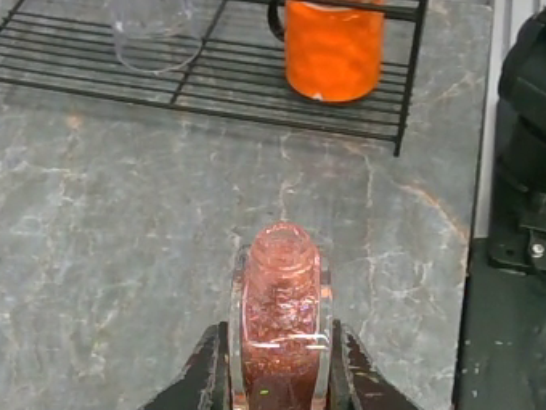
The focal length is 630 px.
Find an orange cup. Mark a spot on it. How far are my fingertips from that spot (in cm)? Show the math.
Where the fingertips would meet: at (285, 337), depth ~ 14.9 cm
Orange cup: at (333, 41), depth ~ 52.5 cm
Ahead = object depth - fingertip depth = 52.5 - 14.9 = 37.6 cm
Right of the fingertips ~ 3.5 cm
Down from the fingertips ~ -20.0 cm
Distance = sqrt(ahead**2 + right**2 + down**2) = sqrt(37.6**2 + 3.5**2 + (-20.0)**2) = 42.7 cm
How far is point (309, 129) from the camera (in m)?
0.564
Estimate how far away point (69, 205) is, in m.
0.525
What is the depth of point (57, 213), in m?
0.521
